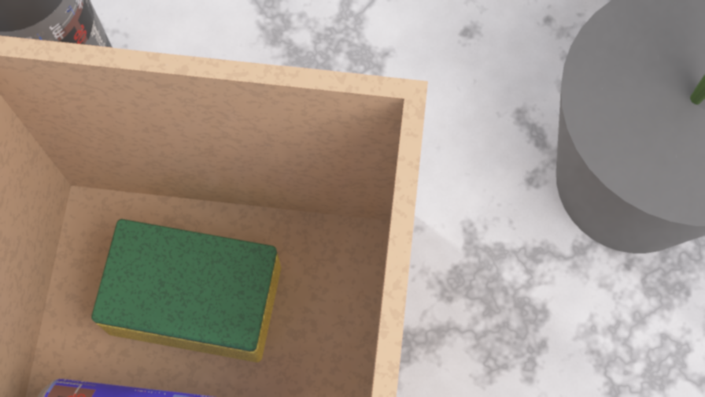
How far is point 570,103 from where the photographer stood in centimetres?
48.2

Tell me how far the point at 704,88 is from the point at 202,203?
27.5 cm

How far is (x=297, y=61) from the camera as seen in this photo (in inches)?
24.16

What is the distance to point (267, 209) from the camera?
0.581 metres

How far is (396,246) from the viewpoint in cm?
40.1

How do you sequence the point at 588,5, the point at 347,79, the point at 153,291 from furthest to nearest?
the point at 588,5, the point at 153,291, the point at 347,79

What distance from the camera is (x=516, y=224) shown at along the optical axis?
0.581 m

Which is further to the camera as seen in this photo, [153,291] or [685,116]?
[153,291]

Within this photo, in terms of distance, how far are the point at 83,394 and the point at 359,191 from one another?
0.558ft

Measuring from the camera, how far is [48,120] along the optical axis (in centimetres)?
49.2

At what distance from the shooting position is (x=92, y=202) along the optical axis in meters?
0.582

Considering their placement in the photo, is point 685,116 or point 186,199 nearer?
point 685,116

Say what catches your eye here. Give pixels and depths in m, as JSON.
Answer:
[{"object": "sponge", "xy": [188, 290], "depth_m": 0.527}]

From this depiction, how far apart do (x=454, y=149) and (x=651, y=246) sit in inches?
4.89

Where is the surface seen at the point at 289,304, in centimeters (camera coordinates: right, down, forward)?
(-3.4, 5.8, 56.4)

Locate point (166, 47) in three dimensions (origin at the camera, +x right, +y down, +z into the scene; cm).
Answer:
(-11.1, -9.0, 61.7)

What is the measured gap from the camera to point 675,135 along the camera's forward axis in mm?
477

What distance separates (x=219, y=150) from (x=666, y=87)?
0.215m
